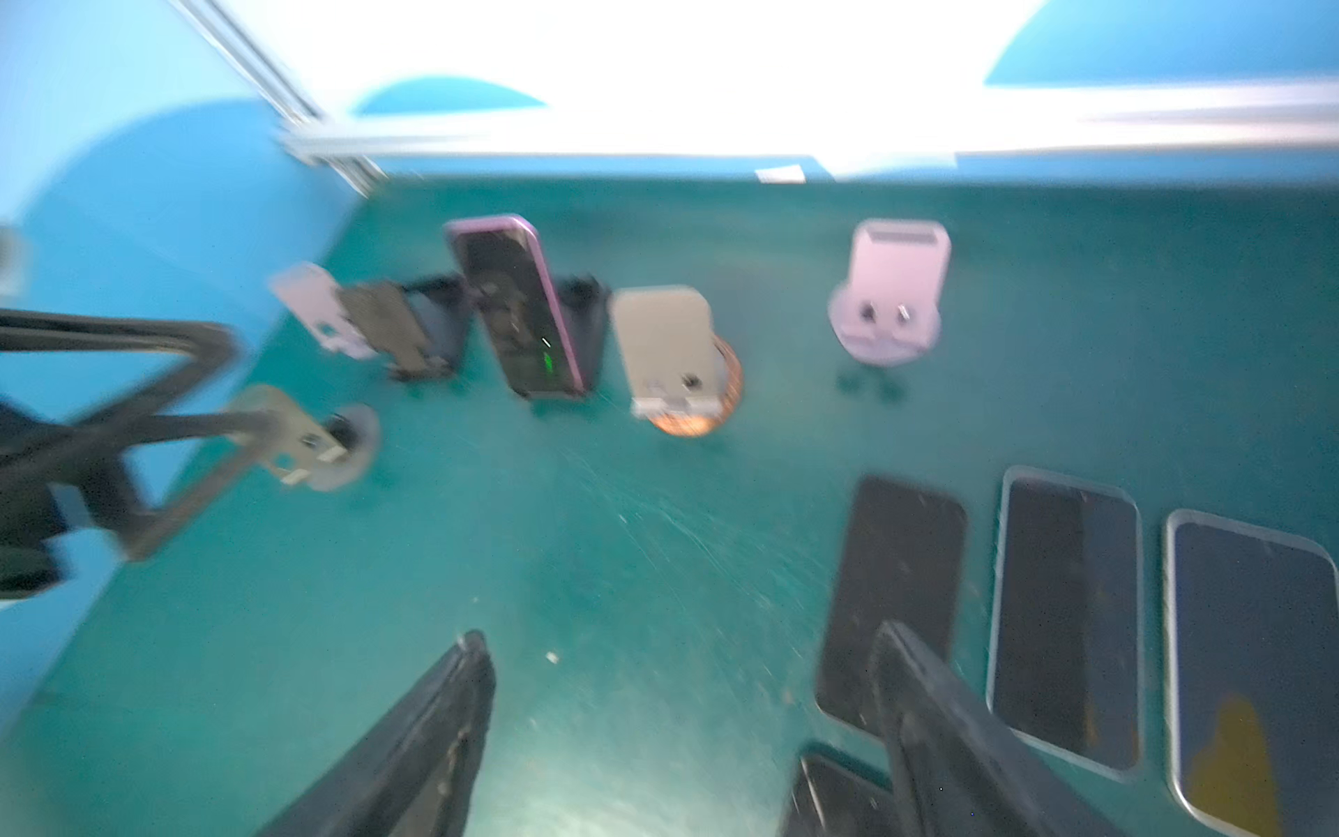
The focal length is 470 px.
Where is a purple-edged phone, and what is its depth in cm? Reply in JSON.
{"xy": [495, 245], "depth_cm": 34.7}
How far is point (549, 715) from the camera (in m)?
0.328
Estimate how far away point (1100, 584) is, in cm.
28.5
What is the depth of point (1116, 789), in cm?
25.1
